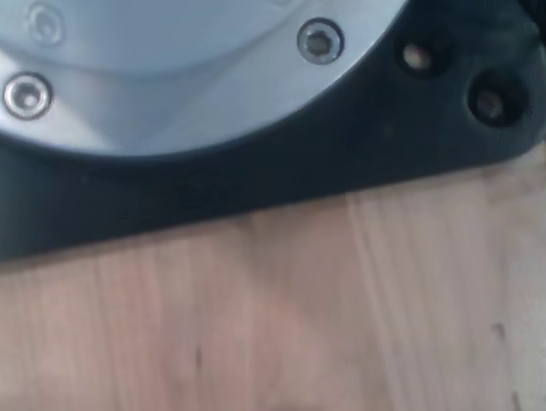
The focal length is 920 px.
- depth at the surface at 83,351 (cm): 17.7
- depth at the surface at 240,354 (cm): 18.0
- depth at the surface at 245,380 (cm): 17.9
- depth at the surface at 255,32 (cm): 16.7
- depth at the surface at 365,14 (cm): 17.2
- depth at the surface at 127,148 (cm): 16.7
